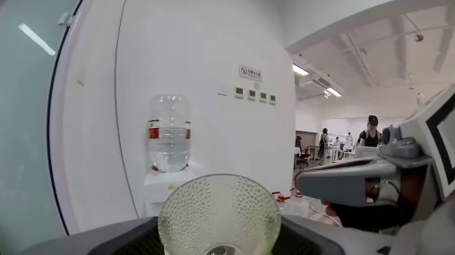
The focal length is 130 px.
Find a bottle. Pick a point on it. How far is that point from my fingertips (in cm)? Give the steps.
Where the fingertips would meet: pixel (227, 209), depth ≈ 11.0 cm
Bottle: pixel (168, 124), depth ≈ 69.1 cm
Ahead = object depth − fingertip depth = 69.1 − 11.0 = 58.1 cm
Right of the fingertips ≈ -27.3 cm
Down from the fingertips ≈ -17.7 cm
Total distance = √(ahead² + right² + down²) = √(58.1² + (-27.3)² + (-17.7)²) = 66.6 cm
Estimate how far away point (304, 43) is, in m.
1.210
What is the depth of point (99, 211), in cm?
71.4
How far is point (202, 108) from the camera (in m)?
1.006
